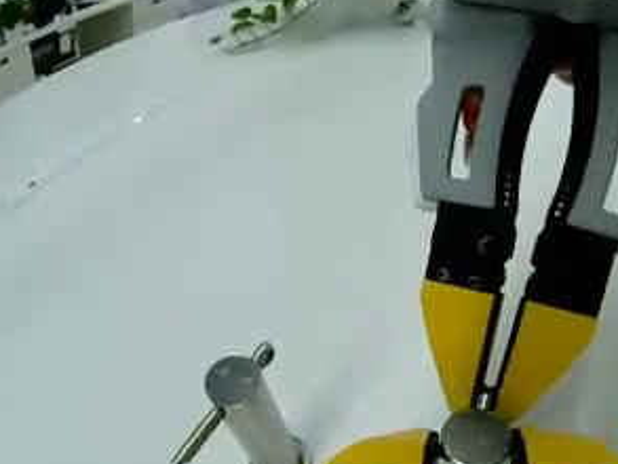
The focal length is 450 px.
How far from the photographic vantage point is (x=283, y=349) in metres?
0.223

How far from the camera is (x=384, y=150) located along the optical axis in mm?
377

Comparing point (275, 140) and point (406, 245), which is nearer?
point (406, 245)

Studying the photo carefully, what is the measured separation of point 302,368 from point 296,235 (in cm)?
10.6

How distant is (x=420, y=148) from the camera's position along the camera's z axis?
123 mm

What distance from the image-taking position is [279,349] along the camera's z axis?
0.223 metres

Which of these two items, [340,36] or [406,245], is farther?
[340,36]

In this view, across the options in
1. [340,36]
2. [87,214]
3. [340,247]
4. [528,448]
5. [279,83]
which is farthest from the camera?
[340,36]

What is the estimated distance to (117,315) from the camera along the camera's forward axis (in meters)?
0.258

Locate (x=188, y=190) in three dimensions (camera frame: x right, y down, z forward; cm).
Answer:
(-10.1, -3.3, 36.2)

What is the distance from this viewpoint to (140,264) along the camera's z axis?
0.294 metres

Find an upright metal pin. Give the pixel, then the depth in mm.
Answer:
[477,443], 106 mm

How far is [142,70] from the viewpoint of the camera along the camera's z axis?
28.58 inches

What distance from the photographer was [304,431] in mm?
184

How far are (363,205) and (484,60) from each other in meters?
0.204

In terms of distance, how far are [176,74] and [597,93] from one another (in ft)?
2.199

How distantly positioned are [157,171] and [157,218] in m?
0.079

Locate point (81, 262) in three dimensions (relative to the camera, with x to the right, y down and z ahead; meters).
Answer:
(-0.175, 0.021, 0.305)
